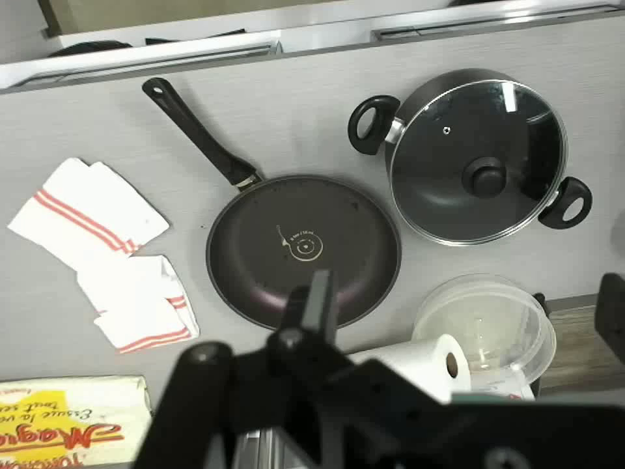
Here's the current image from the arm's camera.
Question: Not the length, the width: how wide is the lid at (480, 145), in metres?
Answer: Something like 0.24 metres.

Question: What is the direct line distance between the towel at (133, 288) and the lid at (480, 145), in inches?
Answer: ~24 inches

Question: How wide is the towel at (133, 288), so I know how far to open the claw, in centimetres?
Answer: Just about 17 centimetres.

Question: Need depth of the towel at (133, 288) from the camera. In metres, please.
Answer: About 0.82 metres.

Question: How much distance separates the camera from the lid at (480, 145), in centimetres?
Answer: Roughly 65 centimetres from the viewpoint.

